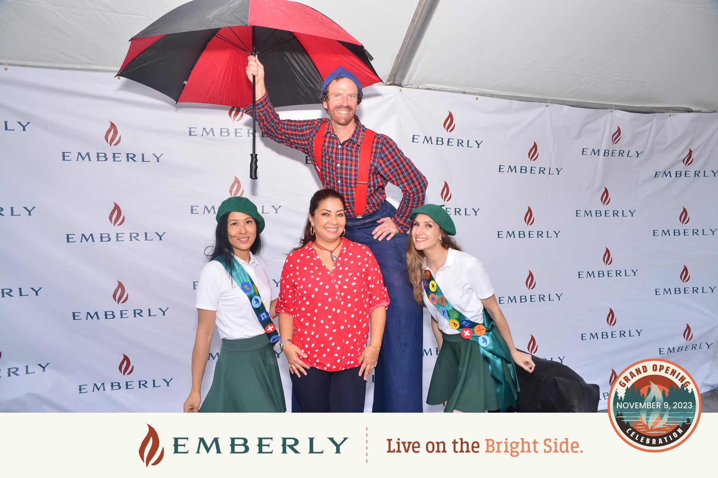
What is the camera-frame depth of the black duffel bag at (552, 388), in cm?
218.8
